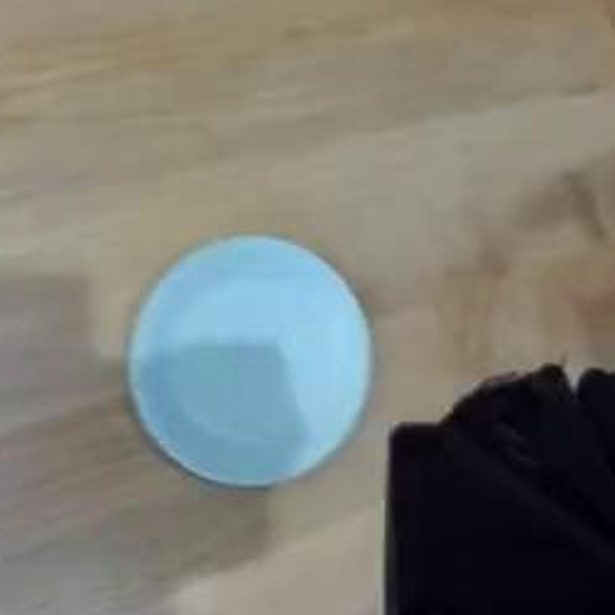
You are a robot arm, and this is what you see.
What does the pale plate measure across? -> 11.6 cm
